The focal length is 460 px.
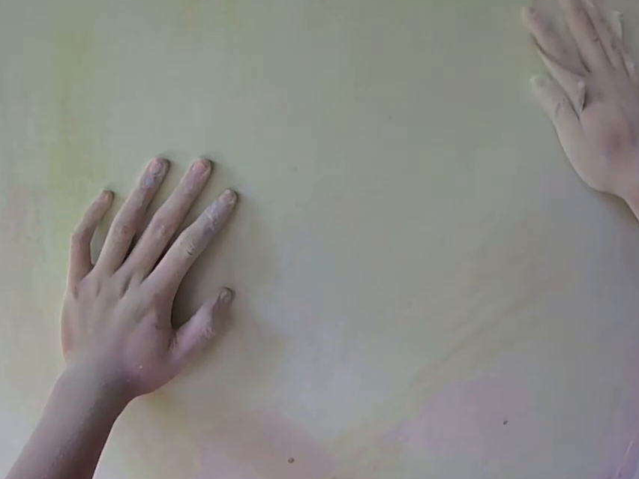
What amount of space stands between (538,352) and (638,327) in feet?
0.461

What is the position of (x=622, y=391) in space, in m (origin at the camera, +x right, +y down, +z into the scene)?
(0.364, 0.175, 0.446)

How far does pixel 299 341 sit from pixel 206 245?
115 millimetres

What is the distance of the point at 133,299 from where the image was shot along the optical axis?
30.5cm

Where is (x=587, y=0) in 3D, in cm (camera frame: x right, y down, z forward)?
(20.7, -21.7, 30.5)

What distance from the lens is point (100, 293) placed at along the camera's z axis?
30.3 centimetres

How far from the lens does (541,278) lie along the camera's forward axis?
38.1 cm

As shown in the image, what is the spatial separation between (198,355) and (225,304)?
0.144ft

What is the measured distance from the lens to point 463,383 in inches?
15.99

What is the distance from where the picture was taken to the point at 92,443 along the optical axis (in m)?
0.277

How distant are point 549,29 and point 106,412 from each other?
44.2cm

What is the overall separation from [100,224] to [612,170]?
39.5 centimetres

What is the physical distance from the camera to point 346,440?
1.320ft

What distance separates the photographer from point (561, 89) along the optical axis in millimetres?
320

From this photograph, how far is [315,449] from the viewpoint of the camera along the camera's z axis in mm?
401

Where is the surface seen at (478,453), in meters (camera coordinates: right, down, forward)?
(0.167, 0.230, 0.436)

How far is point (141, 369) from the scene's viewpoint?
1.013 ft
